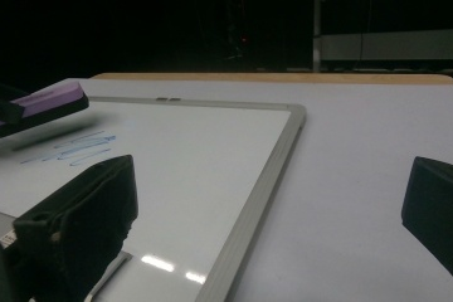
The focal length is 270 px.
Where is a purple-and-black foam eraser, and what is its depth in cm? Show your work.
Pixel: (49, 103)
Opposite edges: (29, 96), (38, 123)
Apparent size = √((38 - 29)² + (123 - 96)²) = 28 px
Actual size ≈ 3.6 cm
Distance from the camera = focal length · actual size / apparent size = 270 · 3.6 / 28 = 34.7 cm
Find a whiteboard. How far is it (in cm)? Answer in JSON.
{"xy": [209, 147], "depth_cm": 29.9}
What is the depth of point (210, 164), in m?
0.273
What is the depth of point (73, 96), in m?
0.344
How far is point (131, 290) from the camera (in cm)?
17.5
